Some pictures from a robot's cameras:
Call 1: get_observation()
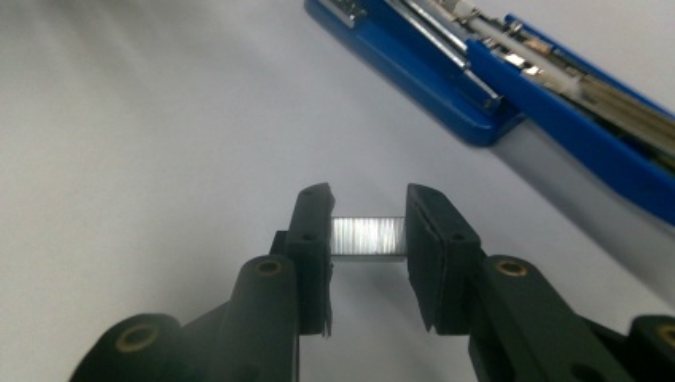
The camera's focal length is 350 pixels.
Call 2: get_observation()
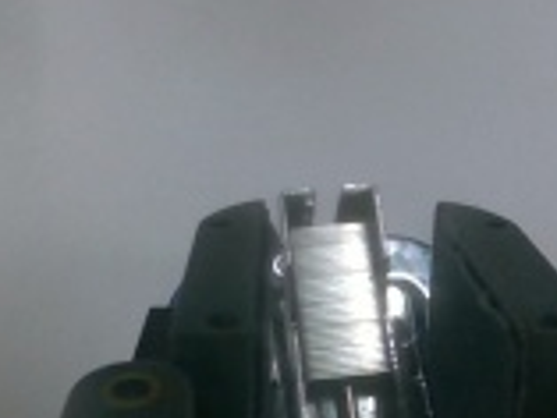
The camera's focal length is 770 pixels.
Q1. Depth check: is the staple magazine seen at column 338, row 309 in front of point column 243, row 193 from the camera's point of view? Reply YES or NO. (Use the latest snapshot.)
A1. YES

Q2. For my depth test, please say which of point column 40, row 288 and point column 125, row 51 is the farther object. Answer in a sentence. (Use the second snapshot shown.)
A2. Of the two, point column 40, row 288 and point column 125, row 51, the farther is point column 125, row 51.

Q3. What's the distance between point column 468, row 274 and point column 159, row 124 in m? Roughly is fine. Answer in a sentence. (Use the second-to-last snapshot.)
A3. The distance of point column 468, row 274 from point column 159, row 124 is about 0.15 metres.

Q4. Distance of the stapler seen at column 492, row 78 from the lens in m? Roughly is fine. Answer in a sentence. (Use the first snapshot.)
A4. Relative to the camera, the stapler seen at column 492, row 78 sits at a depth of 0.14 metres.

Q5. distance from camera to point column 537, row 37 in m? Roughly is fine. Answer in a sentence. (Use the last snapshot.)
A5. The range from the camera to point column 537, row 37 is 0.19 metres.

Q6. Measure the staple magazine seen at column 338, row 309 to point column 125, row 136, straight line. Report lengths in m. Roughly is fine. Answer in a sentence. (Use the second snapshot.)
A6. The 3D distance between the staple magazine seen at column 338, row 309 and point column 125, row 136 comes to 0.09 metres.

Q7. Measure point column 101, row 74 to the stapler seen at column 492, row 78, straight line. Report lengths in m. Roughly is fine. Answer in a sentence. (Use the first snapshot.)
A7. The Euclidean distance from point column 101, row 74 to the stapler seen at column 492, row 78 measures 0.19 metres.

